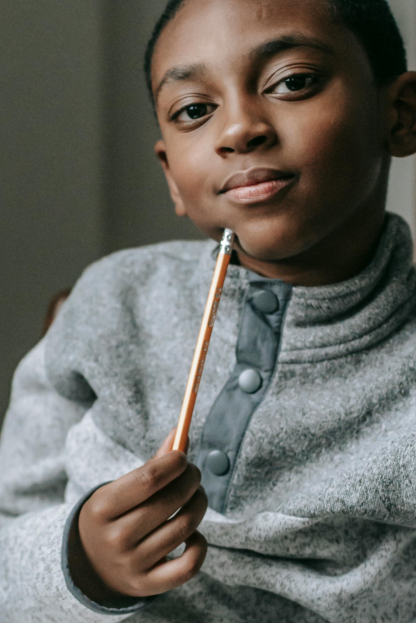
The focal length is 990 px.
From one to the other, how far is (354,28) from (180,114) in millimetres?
130

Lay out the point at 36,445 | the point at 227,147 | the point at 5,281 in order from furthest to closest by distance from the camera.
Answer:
the point at 5,281 → the point at 36,445 → the point at 227,147

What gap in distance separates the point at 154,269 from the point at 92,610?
30 cm

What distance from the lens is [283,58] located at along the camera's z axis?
645 millimetres

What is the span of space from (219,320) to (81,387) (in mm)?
126

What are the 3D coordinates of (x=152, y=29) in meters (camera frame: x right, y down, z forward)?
(-0.06, -0.33, 1.20)

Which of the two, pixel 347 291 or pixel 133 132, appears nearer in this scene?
pixel 347 291

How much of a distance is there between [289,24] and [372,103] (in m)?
0.08

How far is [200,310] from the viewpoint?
2.54ft

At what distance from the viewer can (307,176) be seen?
2.10ft

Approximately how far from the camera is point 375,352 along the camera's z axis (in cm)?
70

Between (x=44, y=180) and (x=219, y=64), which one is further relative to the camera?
(x=44, y=180)

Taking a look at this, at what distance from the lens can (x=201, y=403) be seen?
73cm

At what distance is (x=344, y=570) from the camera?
2.23 ft

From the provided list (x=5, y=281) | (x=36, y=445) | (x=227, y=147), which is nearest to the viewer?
(x=227, y=147)

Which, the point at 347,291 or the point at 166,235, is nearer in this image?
the point at 347,291

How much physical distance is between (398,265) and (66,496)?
318 millimetres

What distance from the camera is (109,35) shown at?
1300 mm

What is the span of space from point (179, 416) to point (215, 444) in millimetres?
35

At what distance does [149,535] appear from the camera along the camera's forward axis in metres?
0.60

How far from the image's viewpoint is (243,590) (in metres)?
0.71

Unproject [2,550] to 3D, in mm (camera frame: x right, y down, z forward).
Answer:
(-152, 177, 729)

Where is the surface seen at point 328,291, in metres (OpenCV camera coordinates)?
(0.08, -0.01, 0.69)
